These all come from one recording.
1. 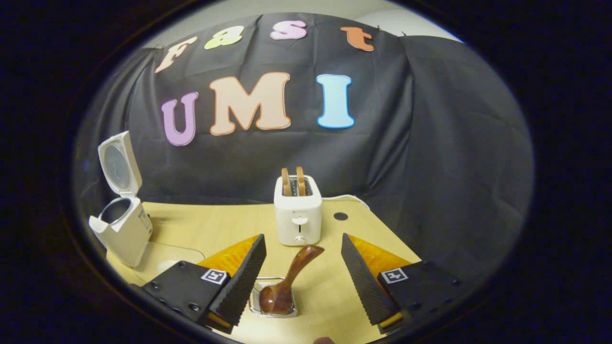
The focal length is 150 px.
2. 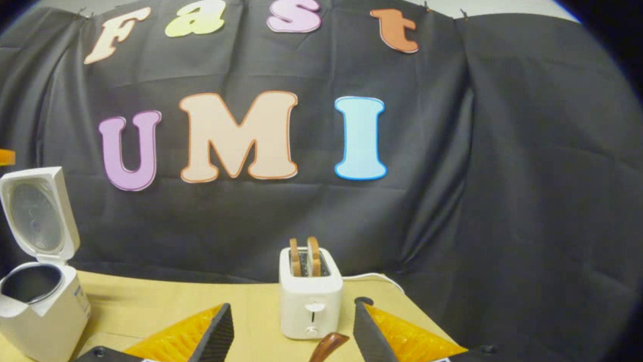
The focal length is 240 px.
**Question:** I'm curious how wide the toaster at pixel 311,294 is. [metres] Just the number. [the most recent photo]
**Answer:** 0.119

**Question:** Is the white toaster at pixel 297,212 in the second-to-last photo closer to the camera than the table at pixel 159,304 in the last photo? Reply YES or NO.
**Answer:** YES

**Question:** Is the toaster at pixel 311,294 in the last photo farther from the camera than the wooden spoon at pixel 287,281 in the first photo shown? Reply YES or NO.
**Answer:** YES

